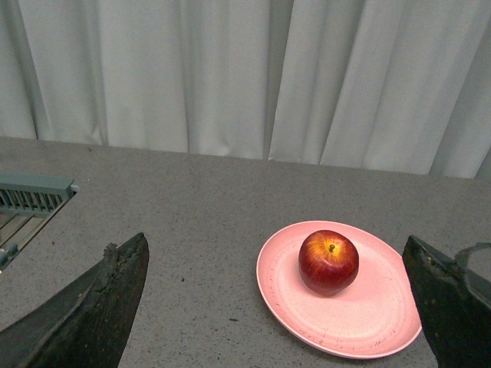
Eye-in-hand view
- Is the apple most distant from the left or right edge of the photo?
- left
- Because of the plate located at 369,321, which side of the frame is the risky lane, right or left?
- right
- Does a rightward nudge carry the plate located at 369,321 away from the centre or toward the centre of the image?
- away from the centre
